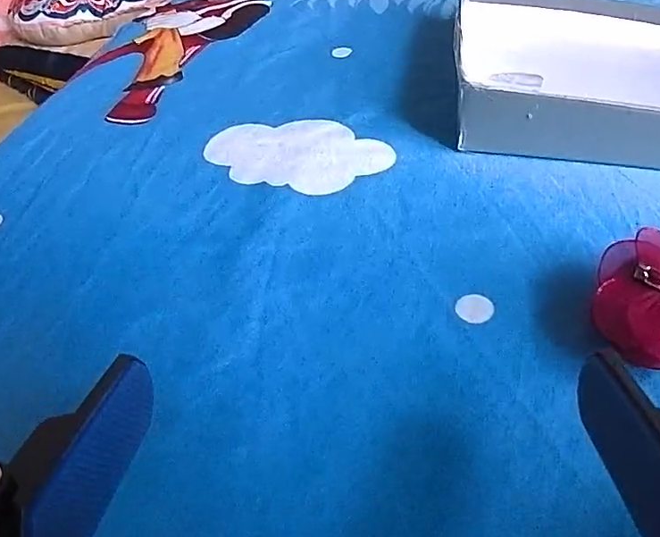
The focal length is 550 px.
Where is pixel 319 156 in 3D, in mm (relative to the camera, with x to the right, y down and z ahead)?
(-5, -50, 246)

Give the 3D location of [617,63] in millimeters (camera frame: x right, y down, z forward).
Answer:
(179, -124, 292)

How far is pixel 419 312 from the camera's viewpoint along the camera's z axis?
177mm

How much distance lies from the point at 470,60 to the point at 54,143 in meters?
0.240

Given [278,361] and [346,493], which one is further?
[278,361]

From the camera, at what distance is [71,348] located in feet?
0.569

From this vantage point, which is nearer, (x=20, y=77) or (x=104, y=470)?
(x=104, y=470)

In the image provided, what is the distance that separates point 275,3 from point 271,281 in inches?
12.19

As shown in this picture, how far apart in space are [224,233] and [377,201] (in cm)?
6.2

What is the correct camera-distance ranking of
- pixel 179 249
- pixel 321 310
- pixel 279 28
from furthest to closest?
pixel 279 28, pixel 179 249, pixel 321 310

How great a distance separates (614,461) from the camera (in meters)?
0.093

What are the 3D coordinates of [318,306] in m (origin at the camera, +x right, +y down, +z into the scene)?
(-0.004, 0.013, 0.182)

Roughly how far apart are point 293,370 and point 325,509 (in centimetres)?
4.6

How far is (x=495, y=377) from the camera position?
0.516 feet

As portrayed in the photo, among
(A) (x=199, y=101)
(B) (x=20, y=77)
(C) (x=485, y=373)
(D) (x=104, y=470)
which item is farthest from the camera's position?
(B) (x=20, y=77)

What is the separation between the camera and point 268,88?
0.992ft

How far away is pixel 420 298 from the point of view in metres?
0.181

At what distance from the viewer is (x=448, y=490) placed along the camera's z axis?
0.437 feet

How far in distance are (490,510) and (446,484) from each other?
0.014m

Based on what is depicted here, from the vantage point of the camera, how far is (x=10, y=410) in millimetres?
155

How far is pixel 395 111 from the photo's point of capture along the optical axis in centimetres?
27.3

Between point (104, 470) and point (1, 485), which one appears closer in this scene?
point (1, 485)

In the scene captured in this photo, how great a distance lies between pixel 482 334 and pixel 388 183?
8.6 centimetres
